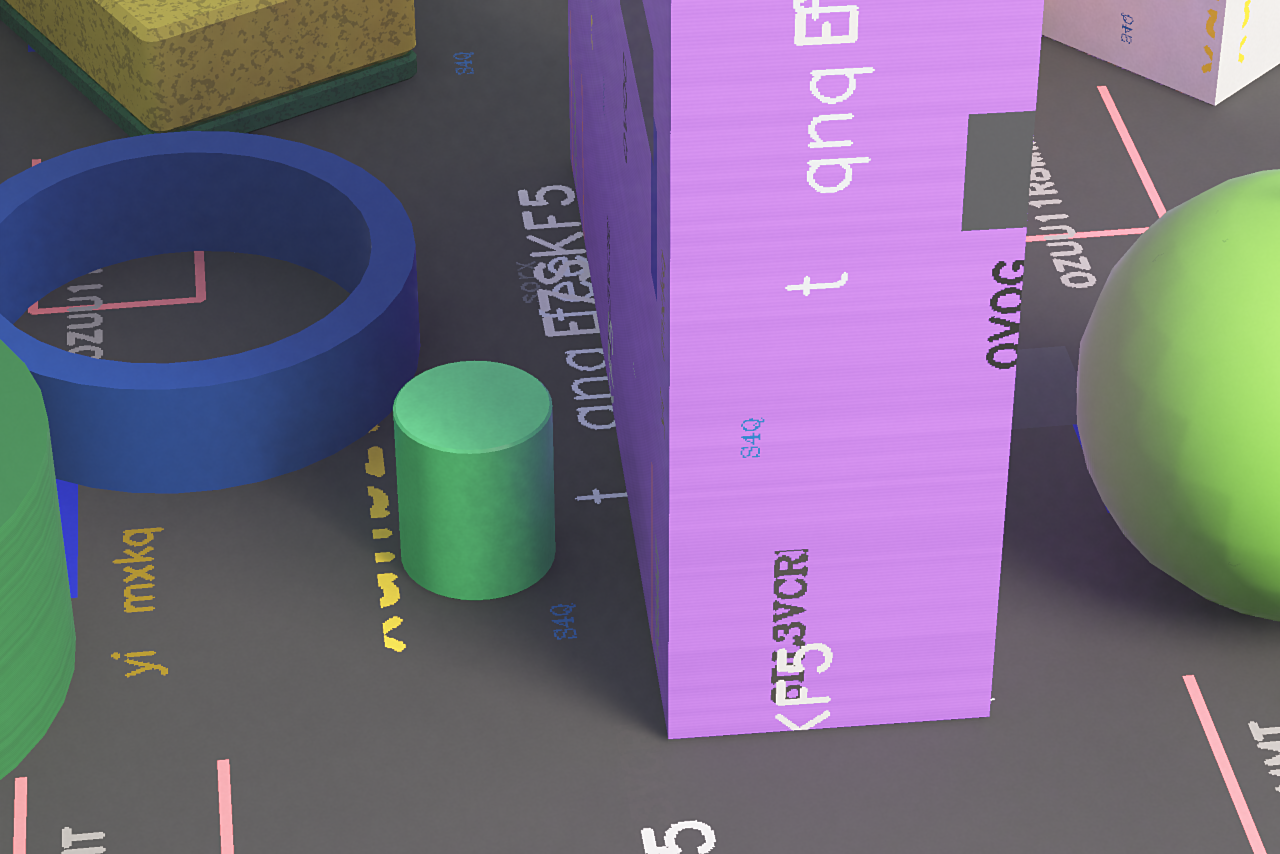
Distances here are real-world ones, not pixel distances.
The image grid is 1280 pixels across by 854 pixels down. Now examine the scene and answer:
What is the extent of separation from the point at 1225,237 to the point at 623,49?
108 millimetres

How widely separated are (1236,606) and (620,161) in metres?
0.134

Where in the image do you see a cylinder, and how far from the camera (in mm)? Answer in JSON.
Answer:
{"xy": [475, 479], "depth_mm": 599}

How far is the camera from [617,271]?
63.0 centimetres

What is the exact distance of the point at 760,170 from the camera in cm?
51.8

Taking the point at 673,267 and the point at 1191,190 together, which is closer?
the point at 673,267

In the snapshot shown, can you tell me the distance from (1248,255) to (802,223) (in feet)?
0.302

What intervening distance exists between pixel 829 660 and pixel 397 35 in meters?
0.238

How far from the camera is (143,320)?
27.15 inches

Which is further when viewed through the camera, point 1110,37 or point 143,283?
point 1110,37

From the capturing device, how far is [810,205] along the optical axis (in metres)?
0.523

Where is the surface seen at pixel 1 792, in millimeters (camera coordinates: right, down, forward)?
(-108, 62, 574)

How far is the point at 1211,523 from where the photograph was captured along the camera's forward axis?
0.575m

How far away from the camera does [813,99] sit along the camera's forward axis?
0.512 metres

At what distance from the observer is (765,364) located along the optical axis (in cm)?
54.0

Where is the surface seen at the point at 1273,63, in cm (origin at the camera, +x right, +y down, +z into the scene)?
(14.3, -8.2, 77.0)

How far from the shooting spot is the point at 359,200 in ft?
2.235
